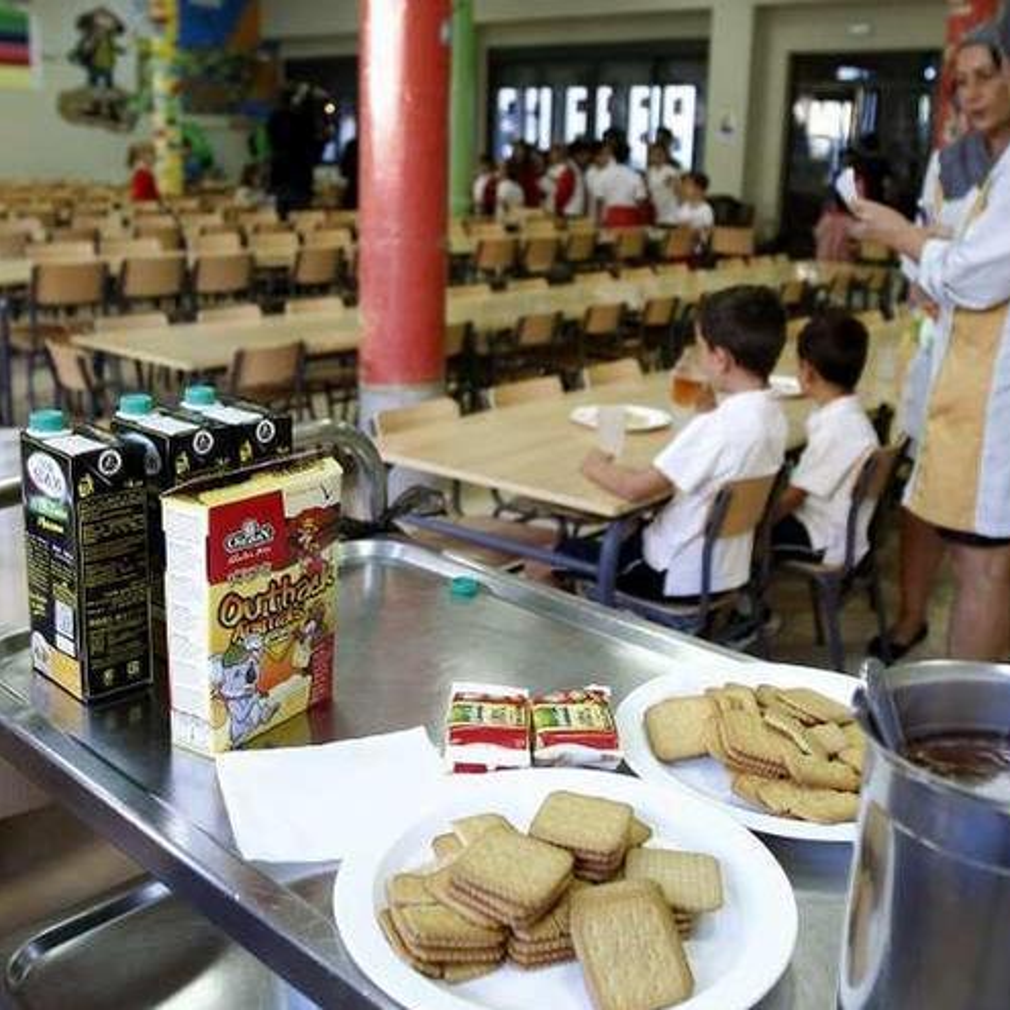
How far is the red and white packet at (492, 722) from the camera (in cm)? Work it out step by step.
Opposite edges: (442, 728), (532, 728)
Physical size ≈ 7.6 cm
Size in the image = 532 - 442 = 90 px
Focal length ≈ 1270 px
Distance = focal length · physical size / size in the image = 1270 · 7.6 / 90 = 107.2 cm
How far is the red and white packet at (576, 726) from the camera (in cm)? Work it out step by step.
Opposite edges: (530, 727), (617, 727)
Physical size ≈ 7.3 cm
Size in the image = 617 - 530 = 87 px
Distance = focal length · physical size / size in the image = 1270 · 7.3 / 87 = 106.6 cm
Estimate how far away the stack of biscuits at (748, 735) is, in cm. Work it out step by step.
Opposite edges: (643, 732), (864, 759)
Physical size ≈ 18.1 cm
Size in the image = √((864 - 643)² + (759 - 732)²) = 223 px
Distance = focal length · physical size / size in the image = 1270 · 18.1 / 223 = 103.1 cm
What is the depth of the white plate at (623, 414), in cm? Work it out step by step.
Opposite edges: (569, 414), (672, 421)
Physical size ≈ 29.4 cm
Size in the image = √((672 - 569)² + (421 - 414)²) = 103 px
Distance = focal length · physical size / size in the image = 1270 · 29.4 / 103 = 362.5 cm
